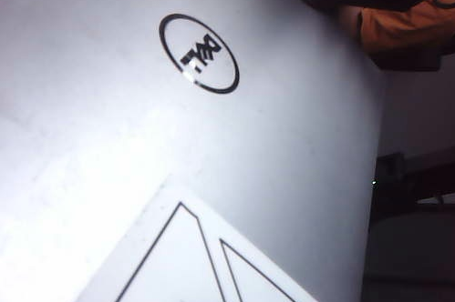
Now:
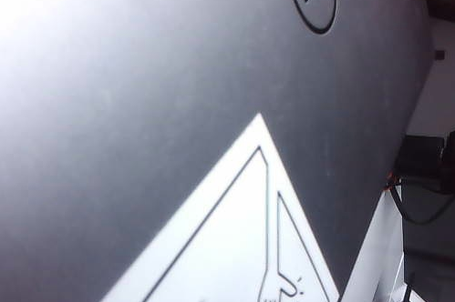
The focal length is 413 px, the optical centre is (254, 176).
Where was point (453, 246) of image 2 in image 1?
[407, 266]
